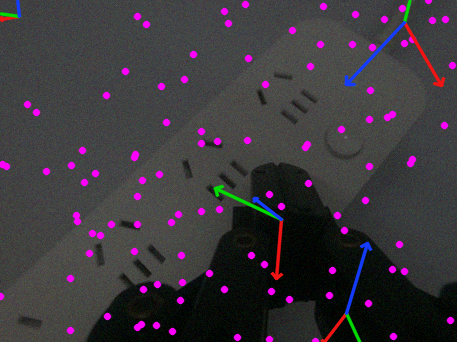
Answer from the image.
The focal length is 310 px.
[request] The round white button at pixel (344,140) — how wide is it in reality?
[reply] For the round white button at pixel (344,140), the width is 14 mm.
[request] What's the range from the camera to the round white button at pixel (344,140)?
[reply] The distance from the camera to the round white button at pixel (344,140) is 117 mm.
